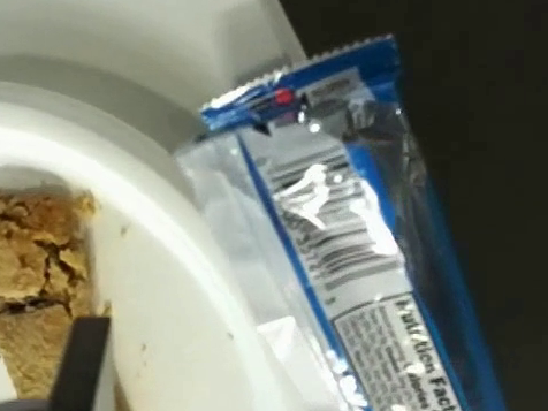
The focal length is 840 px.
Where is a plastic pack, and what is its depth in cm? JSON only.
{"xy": [304, 167], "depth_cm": 17.3}
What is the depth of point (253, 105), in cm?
21.1
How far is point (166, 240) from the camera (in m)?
0.244
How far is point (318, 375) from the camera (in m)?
0.197
